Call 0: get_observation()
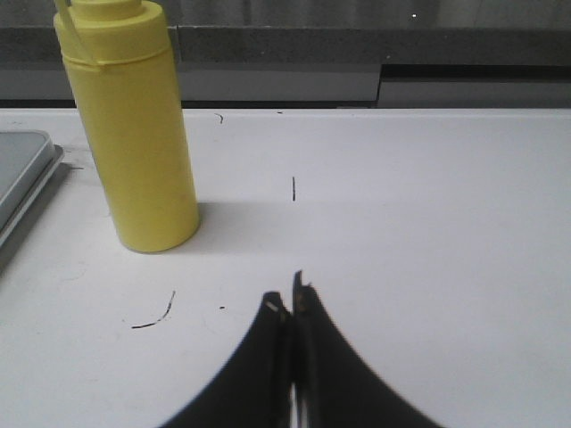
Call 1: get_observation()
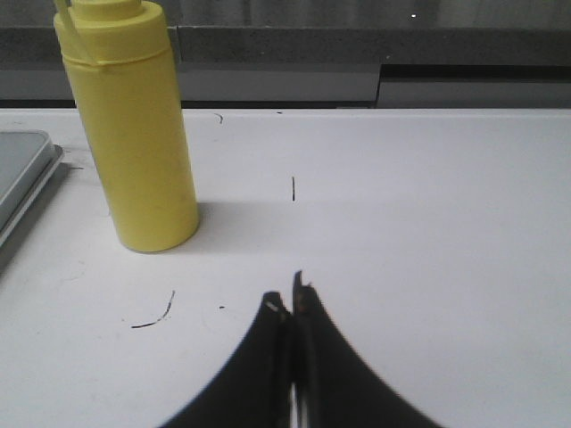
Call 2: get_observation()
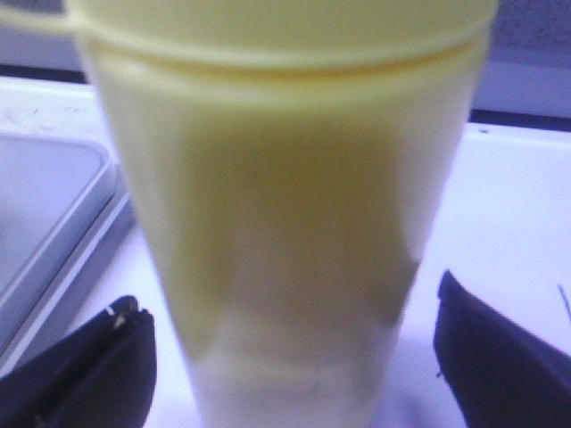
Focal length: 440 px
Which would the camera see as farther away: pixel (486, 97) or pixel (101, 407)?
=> pixel (486, 97)
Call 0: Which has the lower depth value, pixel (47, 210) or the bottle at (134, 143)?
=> the bottle at (134, 143)
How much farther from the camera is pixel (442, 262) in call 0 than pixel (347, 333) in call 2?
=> 195 mm
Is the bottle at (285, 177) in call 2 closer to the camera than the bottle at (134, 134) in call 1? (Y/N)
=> Y
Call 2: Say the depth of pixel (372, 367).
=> 145 mm
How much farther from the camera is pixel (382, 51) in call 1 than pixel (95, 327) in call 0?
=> 202 mm
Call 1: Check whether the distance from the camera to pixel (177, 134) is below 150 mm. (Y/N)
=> N
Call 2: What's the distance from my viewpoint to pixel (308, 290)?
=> 113 mm
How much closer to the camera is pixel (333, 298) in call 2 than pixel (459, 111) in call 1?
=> 404 mm
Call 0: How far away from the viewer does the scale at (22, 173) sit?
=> 347 mm
